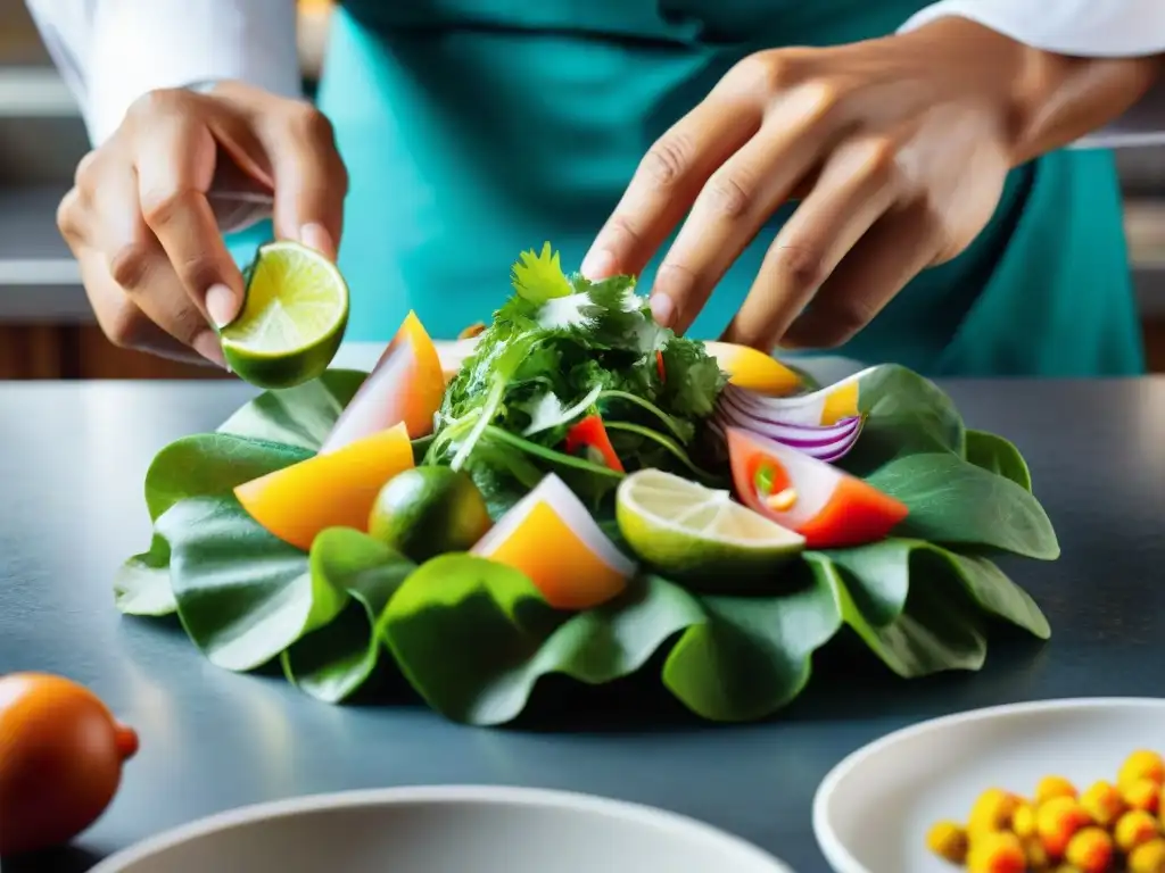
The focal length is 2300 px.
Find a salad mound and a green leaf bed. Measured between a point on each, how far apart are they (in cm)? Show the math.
Salad mound: pixel (584, 516), depth ≈ 64.4 cm
Green leaf bed: pixel (528, 638), depth ≈ 63.0 cm
Gap across the image ≈ 3.6 cm
Depth gap = 64.4 − 63.0 = 1.4 cm
Distance = √(gap across the image² + depth gap²) = √(3.6² + 1.4²) = 3.9 cm
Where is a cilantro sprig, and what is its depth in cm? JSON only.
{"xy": [573, 382], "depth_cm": 71.3}
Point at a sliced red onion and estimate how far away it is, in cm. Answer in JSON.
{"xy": [785, 430], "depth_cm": 73.8}
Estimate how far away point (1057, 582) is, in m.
0.718
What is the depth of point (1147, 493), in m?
0.822
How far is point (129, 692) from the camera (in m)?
0.631
